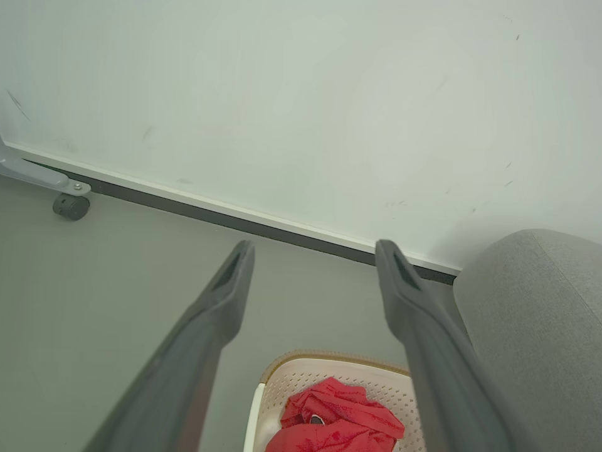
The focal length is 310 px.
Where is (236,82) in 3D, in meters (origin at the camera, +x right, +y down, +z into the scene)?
(-0.120, -0.267, 0.583)

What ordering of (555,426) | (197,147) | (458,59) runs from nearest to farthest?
1. (555,426)
2. (458,59)
3. (197,147)

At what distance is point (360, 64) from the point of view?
556 mm

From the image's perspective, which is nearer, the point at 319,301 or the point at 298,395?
the point at 298,395

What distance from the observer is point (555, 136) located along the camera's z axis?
2.005 feet

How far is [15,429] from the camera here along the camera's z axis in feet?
1.233

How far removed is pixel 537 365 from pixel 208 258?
659mm

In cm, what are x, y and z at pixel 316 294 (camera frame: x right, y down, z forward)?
(3.8, 16.3, 72.6)

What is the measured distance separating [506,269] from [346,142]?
410mm

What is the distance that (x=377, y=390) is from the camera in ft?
1.608

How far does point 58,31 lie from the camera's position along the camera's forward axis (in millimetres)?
539

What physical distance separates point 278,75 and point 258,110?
7.6 cm

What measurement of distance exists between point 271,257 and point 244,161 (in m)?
0.242

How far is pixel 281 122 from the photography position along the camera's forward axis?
625mm

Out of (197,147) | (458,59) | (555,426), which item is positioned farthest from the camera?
(197,147)

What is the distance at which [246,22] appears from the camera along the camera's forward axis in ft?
1.723

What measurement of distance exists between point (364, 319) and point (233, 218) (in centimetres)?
40.4

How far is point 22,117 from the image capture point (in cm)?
63.2

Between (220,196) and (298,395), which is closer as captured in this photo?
(298,395)

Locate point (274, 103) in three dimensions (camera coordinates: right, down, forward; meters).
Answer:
(-0.050, -0.237, 0.603)

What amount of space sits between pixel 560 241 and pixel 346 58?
0.534m

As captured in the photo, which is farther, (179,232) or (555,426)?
(179,232)

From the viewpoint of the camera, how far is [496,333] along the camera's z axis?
1.803 feet
